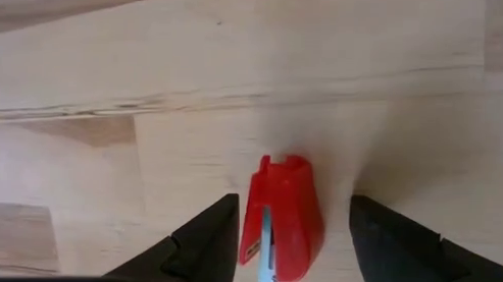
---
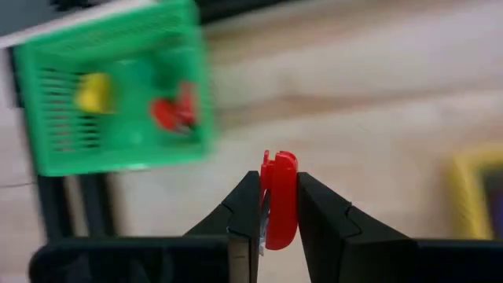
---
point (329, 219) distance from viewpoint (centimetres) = 6.5
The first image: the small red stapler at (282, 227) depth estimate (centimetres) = 9.8
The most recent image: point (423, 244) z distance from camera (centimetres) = 3.5
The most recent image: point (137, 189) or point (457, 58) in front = point (457, 58)
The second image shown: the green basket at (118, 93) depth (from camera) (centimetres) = 25.1
